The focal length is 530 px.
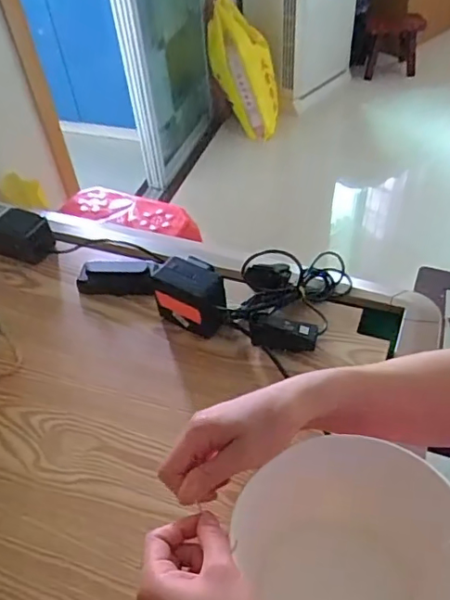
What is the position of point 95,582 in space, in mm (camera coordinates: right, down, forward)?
(-115, 252, 436)

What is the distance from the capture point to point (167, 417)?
0.563 metres

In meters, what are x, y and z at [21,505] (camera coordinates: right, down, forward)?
(-0.199, 0.205, 0.498)

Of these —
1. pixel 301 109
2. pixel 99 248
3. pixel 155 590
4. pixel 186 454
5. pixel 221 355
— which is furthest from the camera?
pixel 301 109

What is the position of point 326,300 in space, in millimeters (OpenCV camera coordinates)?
(130, 6, 673)

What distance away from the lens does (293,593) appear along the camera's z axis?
0.425 metres

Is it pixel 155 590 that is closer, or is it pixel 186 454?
pixel 155 590

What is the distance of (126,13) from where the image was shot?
200.8 cm

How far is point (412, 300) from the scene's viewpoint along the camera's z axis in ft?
2.215

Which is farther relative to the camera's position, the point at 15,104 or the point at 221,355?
the point at 15,104

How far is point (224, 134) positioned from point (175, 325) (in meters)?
1.890

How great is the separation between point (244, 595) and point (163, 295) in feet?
1.272

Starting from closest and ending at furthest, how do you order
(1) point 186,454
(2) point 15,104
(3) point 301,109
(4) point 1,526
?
(1) point 186,454 < (4) point 1,526 < (2) point 15,104 < (3) point 301,109

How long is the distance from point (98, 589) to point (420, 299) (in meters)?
0.507

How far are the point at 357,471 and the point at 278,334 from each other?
189 millimetres

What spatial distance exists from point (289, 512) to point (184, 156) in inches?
78.05

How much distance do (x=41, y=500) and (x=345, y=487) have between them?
11.75 inches

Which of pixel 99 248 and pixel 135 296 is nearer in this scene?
pixel 135 296

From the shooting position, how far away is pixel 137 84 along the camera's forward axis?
6.813 ft

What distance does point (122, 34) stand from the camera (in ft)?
6.711

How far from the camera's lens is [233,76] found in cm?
226.6

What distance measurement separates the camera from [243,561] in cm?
43.6

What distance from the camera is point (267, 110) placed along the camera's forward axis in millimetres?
2361
